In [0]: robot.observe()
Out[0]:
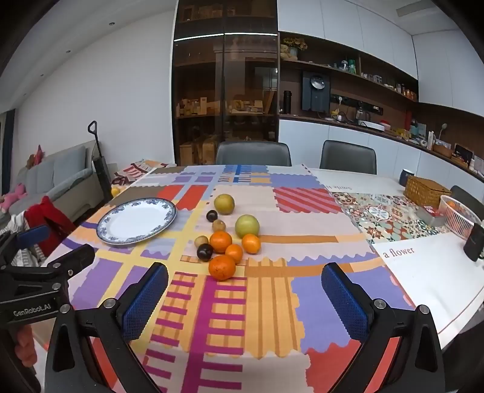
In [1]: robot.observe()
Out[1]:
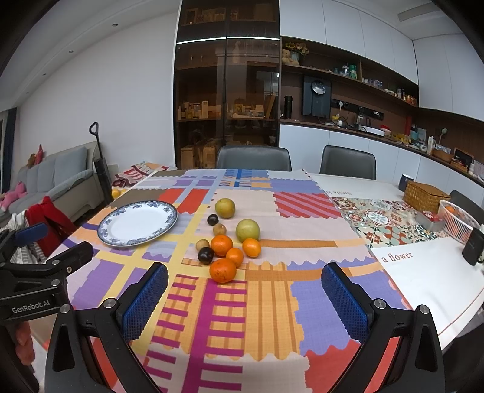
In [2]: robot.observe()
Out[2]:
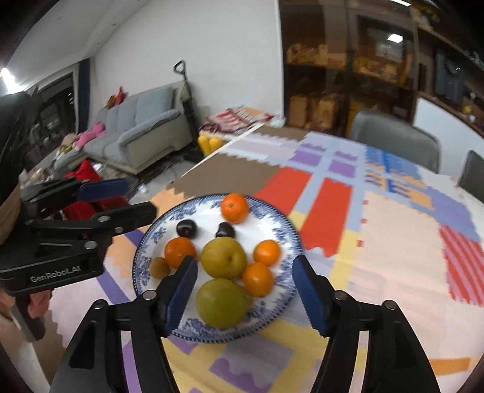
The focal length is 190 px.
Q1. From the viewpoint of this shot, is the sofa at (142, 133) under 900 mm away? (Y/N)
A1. N

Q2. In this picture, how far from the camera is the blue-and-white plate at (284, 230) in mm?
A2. 238

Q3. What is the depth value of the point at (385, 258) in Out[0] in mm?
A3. 297

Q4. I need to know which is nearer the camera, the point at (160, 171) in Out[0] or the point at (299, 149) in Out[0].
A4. point at (160, 171) in Out[0]

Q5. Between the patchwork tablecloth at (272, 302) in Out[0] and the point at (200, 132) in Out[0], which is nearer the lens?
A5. patchwork tablecloth at (272, 302) in Out[0]

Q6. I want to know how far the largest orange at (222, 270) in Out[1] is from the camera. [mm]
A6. 262

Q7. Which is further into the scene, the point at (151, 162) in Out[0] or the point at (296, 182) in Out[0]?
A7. point at (151, 162) in Out[0]

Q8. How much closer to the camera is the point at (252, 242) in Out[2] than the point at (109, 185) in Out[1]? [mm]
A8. 1453

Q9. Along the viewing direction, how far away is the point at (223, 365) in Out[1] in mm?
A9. 157

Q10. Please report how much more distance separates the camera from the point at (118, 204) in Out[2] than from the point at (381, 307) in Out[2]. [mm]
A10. 340

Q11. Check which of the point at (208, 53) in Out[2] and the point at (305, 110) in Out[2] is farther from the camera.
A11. point at (208, 53) in Out[2]

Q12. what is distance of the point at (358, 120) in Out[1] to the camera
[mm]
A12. 1431

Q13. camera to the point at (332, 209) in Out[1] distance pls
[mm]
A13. 512

